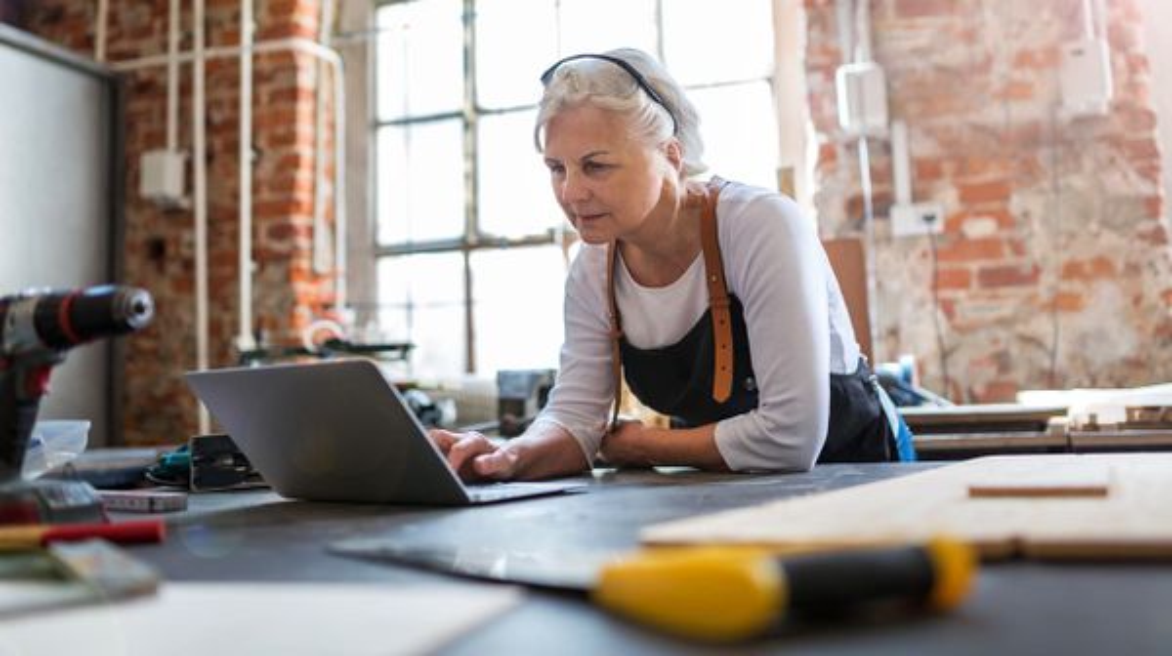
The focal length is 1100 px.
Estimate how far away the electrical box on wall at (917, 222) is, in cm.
324.8
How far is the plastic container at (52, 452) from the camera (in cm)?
127.5
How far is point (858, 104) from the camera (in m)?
3.25
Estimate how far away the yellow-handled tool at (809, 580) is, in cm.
44.8
